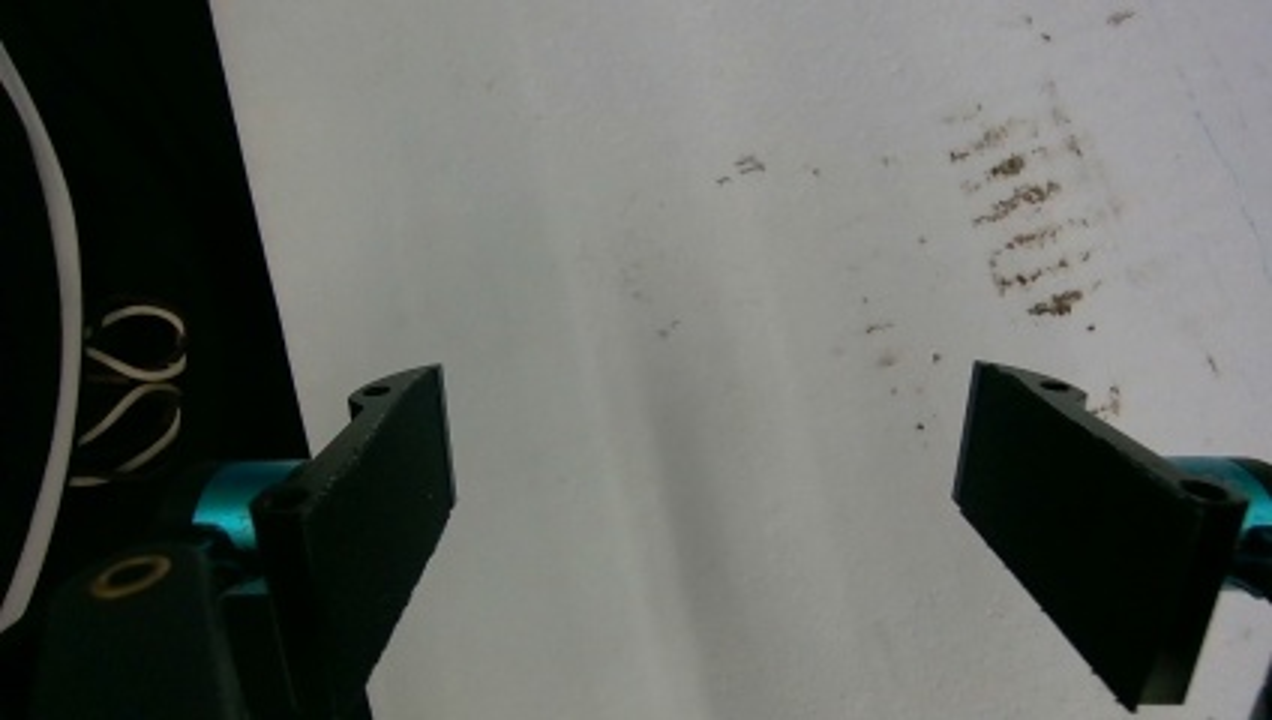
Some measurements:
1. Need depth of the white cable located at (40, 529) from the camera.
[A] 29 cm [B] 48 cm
A
